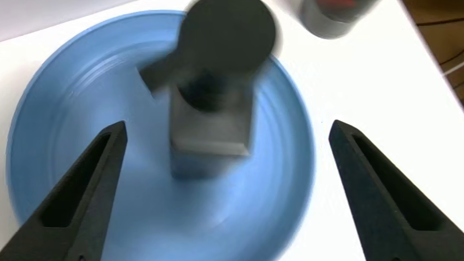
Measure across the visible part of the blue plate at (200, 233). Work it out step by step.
Real span ≈ 20.6 cm
Opposite edges: (50, 57), (280, 253)
Span in the image = sqrt((280 - 50)^2 + (253 - 57)^2) = 302 px
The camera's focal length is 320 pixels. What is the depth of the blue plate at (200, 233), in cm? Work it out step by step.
Depth = focal length * real span / span in the image = 320 * 20.6 / 302 = 21.8 cm
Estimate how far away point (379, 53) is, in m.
0.276
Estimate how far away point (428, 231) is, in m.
0.072
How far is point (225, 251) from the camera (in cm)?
21.5
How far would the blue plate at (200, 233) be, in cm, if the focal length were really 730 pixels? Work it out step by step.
Depth = focal length * real span / span in the image = 730 * 20.6 / 302 = 49.8 cm
